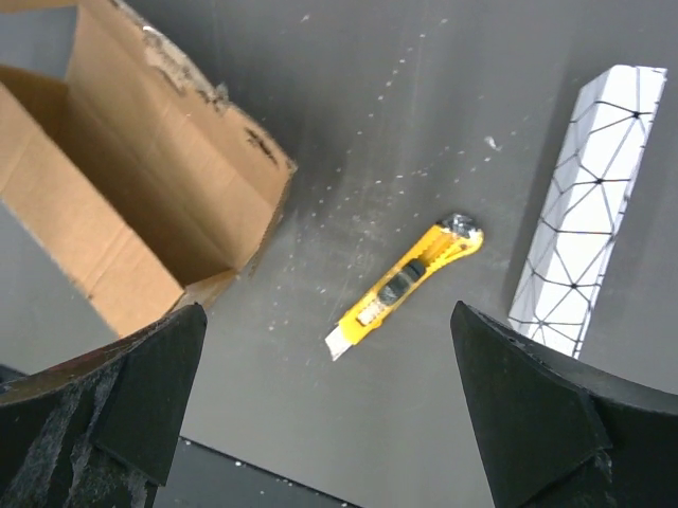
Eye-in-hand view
the depth at the spot at pixel <482, 455>? Reply in plain English.
Answer:
Estimated at 120 mm.
Guess how far the spot at pixel <463, 336> is from the lens. Reply in plain English.
Answer:
139 mm, roughly.
As seen in the photo, which lies farther from the camera: the spot at pixel <553, 105> or the spot at pixel <108, 129>? Reply in plain English.
Answer:
The spot at pixel <108, 129>, I'd say.
Estimate how far the spot at pixel <482, 455> lies from the spot at pixel <136, 266> in the physical scene. Reply in plain English.
Answer:
About 255 mm.
Based on this photo, what's the distance between the spot at pixel <463, 336> and the spot at pixel <392, 328>? Reply in plain English.
Answer:
Close to 185 mm.
